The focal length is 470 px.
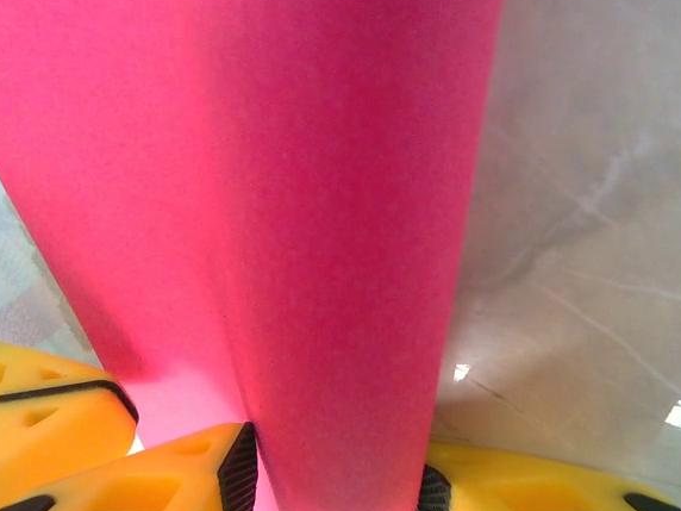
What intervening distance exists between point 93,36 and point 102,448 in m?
0.079

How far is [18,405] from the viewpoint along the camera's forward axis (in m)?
0.088

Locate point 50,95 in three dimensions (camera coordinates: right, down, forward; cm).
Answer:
(-4.1, -2.2, 6.5)

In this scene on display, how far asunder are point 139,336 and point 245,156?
0.197ft

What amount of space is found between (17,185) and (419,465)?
84 millimetres

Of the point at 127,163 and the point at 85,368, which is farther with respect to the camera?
the point at 85,368

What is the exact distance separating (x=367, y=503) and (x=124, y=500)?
39 mm

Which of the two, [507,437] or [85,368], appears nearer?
[507,437]

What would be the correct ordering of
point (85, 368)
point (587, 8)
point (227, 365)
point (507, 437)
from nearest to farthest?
point (587, 8) → point (507, 437) → point (227, 365) → point (85, 368)

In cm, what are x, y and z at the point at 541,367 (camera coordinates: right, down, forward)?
(2.3, 1.3, 5.4)

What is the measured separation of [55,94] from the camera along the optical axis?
0.211 ft

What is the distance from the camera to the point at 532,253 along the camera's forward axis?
0.046 m

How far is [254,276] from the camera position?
2.38 inches

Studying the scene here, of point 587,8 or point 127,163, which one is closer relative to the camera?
point 587,8

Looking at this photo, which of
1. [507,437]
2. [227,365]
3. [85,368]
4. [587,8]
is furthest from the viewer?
[85,368]

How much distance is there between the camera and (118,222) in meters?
0.075

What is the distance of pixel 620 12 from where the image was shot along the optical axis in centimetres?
3.3

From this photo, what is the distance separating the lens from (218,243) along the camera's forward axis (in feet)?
0.218

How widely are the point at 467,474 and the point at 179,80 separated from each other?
65mm

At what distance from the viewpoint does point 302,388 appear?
6.7 centimetres

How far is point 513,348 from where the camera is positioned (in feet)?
0.176

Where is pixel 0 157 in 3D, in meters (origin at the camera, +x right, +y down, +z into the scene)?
(-0.058, -0.017, 0.078)
